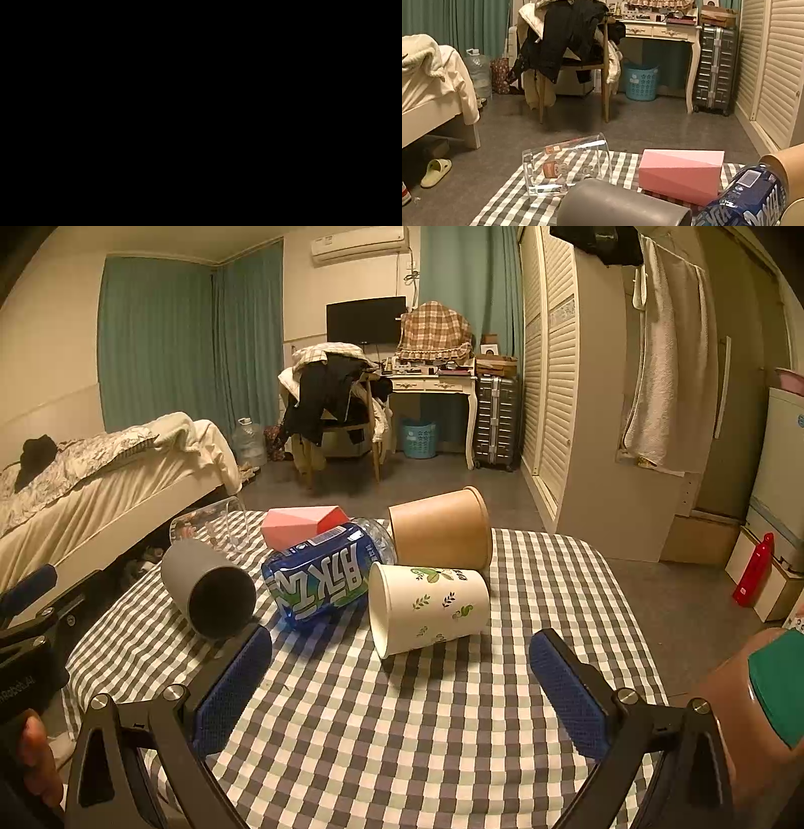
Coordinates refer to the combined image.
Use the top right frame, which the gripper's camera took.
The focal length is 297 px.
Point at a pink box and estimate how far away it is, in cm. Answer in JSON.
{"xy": [681, 176], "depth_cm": 32.7}
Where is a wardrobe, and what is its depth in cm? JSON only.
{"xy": [775, 8], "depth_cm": 155.0}
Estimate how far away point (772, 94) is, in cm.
162.4
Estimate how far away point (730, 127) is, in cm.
209.5
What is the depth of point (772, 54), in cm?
161.2
